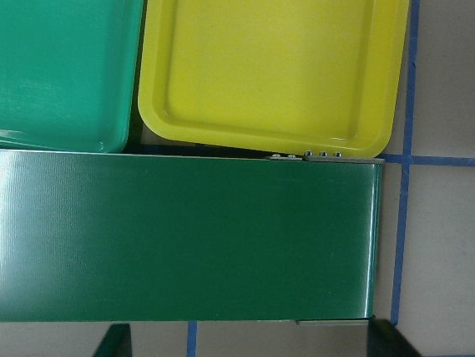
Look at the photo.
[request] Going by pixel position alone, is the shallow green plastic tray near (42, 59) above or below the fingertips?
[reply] above
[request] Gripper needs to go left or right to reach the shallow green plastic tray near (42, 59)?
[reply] left
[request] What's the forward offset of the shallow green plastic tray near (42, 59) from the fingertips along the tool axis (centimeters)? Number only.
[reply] 24.7
